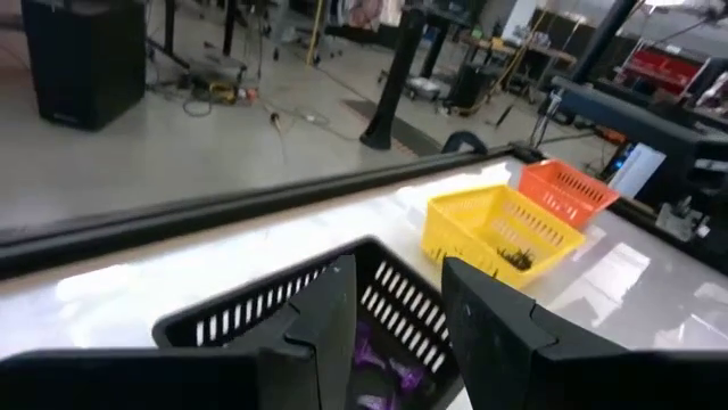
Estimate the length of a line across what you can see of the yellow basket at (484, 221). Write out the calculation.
Physical size ≈ 13.7 cm
Opposite edges: (428, 210), (566, 255)
Apparent size = √((566 - 428)² + (255 - 210)²) = 145 px
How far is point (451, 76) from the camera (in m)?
5.21
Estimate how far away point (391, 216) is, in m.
0.41
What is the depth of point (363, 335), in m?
0.26
